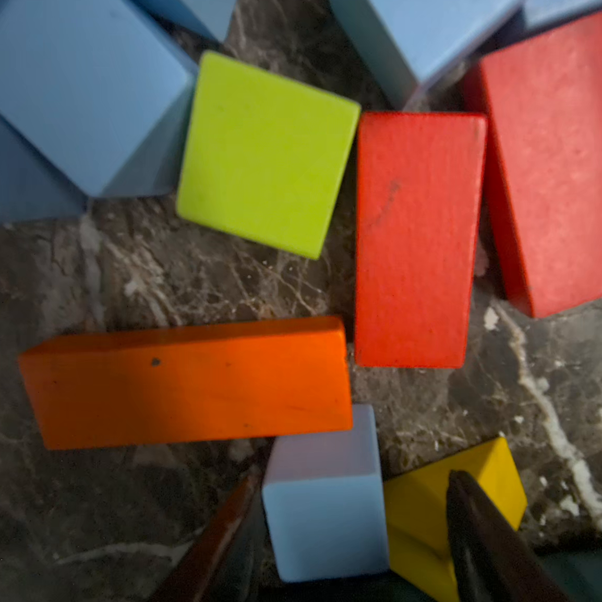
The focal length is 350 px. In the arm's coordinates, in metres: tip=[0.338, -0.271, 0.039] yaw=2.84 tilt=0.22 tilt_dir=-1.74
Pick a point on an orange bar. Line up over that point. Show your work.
Orange bar: pixel (190, 383)
Where the gripper would land: (351, 486)
Error right in the picture ≈ -0.044 m
Error up in the picture ≈ 0.025 m
Picture right, in the arm's axes = (cos(yaw), sin(yaw)) = (cos(2.84), sin(2.84)) = (-0.955, 0.297)
Picture up, in the arm's axes = (-sin(yaw), cos(yaw)) = (-0.297, -0.955)
Move = error right * picture right + error up * picture up = -0.044 * (-0.955, 0.297) + 0.025 * (-0.297, -0.955) = (0.035, -0.037) m
Goal = tip + move = (0.338, -0.271) + (0.035, -0.037) = (0.373, -0.308) m
Distance to move = sqrt(0.035^2 + (-0.037)^2) = 0.051 m
Lined up to begin with (within 0.02 m)? 0.051 >= 0.02, so no
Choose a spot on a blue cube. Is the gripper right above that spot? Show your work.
Blue cube: pixel (324, 520)
Where the gripper would land: (351, 486)
Error right in the picture ≈ -0.006 m
Error up in the picture ≈ -0.004 m
Picture right, in the arm's axes = (cos(yaw), sin(yaw)) = (cos(2.84), sin(2.84)) = (-0.955, 0.297)
Picture up, in the arm's axes = (-sin(yaw), cos(yaw)) = (-0.297, -0.955)
Move = error right * picture right + error up * picture up = -0.006 * (-0.955, 0.297) + (-0.004) * (-0.297, -0.955) = (0.007, 0.002) m
Goal = tip + move = (0.338, -0.271) + (0.007, 0.002) = (0.345, -0.269) m
Distance to move = sqrt(0.007^2 + 0.002^2) = 0.007 m
Lined up (within 0.02 m)? 0.007 < 0.02, so yes
